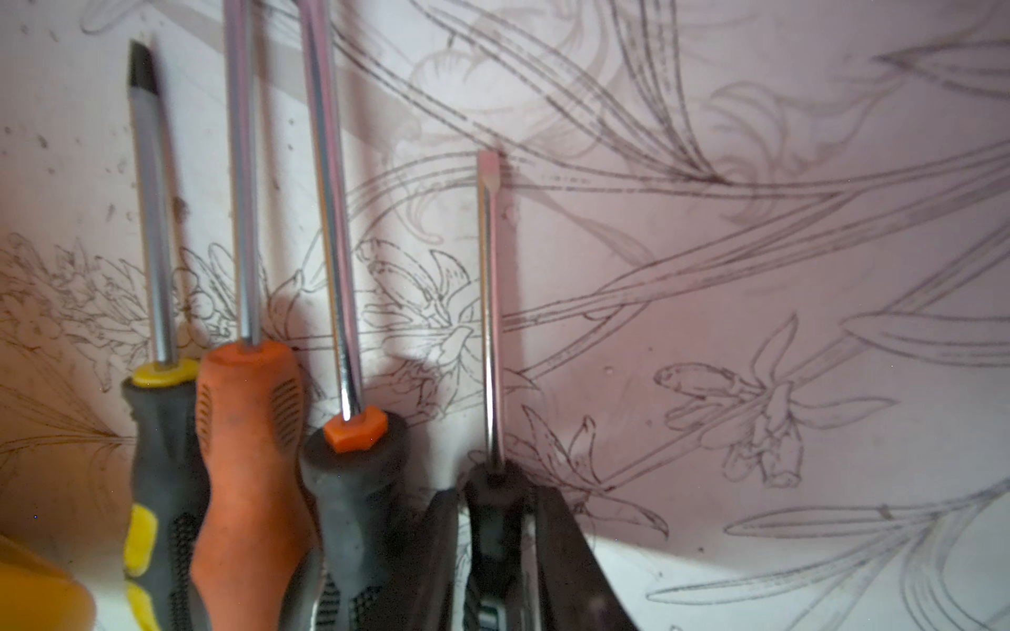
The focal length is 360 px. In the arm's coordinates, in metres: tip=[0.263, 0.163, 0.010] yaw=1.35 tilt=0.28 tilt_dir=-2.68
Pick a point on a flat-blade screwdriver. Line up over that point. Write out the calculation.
Flat-blade screwdriver: pixel (355, 450)
Spot straight below the gripper: (498, 512)
Gap right in the picture ≈ -0.030 m
Gap up in the picture ≈ 0.024 m
Picture right, in the arm's axes = (cos(yaw), sin(yaw)) = (cos(1.35), sin(1.35)) = (0.219, 0.976)
Picture up, in the arm's axes = (-sin(yaw), cos(yaw)) = (-0.976, 0.219)
Move = gap right * picture right + gap up * picture up = -0.030 * (0.219, 0.976) + 0.024 * (-0.976, 0.219) = (-0.030, -0.024) m
Target = tip + move = (0.263, 0.163) + (-0.030, -0.024) = (0.233, 0.139) m
Distance to move = sqrt((-0.030)^2 + (-0.024)^2) = 0.038 m
Already lined up (within 0.02 m)? 0.038 >= 0.02, so no
